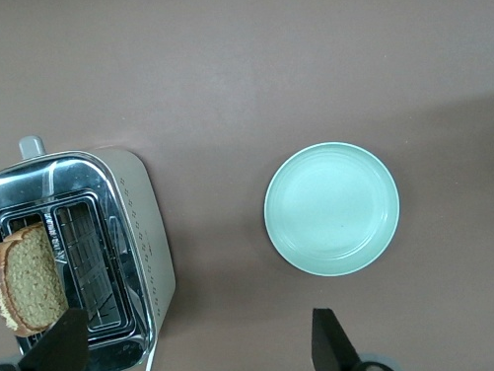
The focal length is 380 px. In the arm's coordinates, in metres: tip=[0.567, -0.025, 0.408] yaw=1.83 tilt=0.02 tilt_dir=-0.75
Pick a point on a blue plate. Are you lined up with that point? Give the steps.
Blue plate: pixel (332, 197)
Spot straight below the gripper: (224, 185)
Error right in the image ≈ 0.162 m
Error up in the image ≈ -0.021 m
Image right, in the arm's axes = (cos(yaw), sin(yaw)) = (cos(1.83), sin(1.83)) = (-0.256, 0.967)
Image up, in the arm's axes = (-sin(yaw), cos(yaw)) = (-0.967, -0.256)
Move = error right × image right + error up × image up = 0.162 × (-0.256, 0.967) + (-0.021) × (-0.967, -0.256) = (-0.021, 0.162) m
New position = tip + move = (0.567, -0.025) + (-0.021, 0.162) = (0.546, 0.137) m
Length of the move = √((-0.021)² + 0.162²) = 0.163 m
Lined up (within 0.02 m)? 0.163 ≥ 0.02, so no
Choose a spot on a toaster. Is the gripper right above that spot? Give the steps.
Toaster: pixel (94, 201)
Spot straight below the gripper: (224, 185)
Error right in the image ≈ -0.132 m
Error up in the image ≈ 0.011 m (measured parallel to the ground, though from here the point appears below the landing spot)
Image right, in the arm's axes = (cos(yaw), sin(yaw)) = (cos(1.83), sin(1.83)) = (-0.256, 0.967)
Image up, in the arm's axes = (-sin(yaw), cos(yaw)) = (-0.967, -0.256)
Move = error right × image right + error up × image up = -0.132 × (-0.256, 0.967) + 0.011 × (-0.967, -0.256) = (0.023, -0.130) m
New position = tip + move = (0.567, -0.025) + (0.023, -0.130) = (0.590, -0.155) m
Length of the move = √(0.023² + (-0.130)²) = 0.132 m
Lined up (within 0.02 m)? 0.132 ≥ 0.02, so no
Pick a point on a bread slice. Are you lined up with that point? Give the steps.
Bread slice: pixel (23, 280)
Spot straight below the gripper: (224, 185)
Error right in the image ≈ -0.198 m
Error up in the image ≈ -0.062 m
Image right, in the arm's axes = (cos(yaw), sin(yaw)) = (cos(1.83), sin(1.83)) = (-0.256, 0.967)
Image up, in the arm's axes = (-sin(yaw), cos(yaw)) = (-0.967, -0.256)
Move = error right × image right + error up × image up = -0.198 × (-0.256, 0.967) + (-0.062) × (-0.967, -0.256) = (0.111, -0.176) m
New position = tip + move = (0.567, -0.025) + (0.111, -0.176) = (0.678, -0.201) m
Length of the move = √(0.111² + (-0.176)²) = 0.208 m
Lined up (within 0.02 m)? 0.208 ≥ 0.02, so no
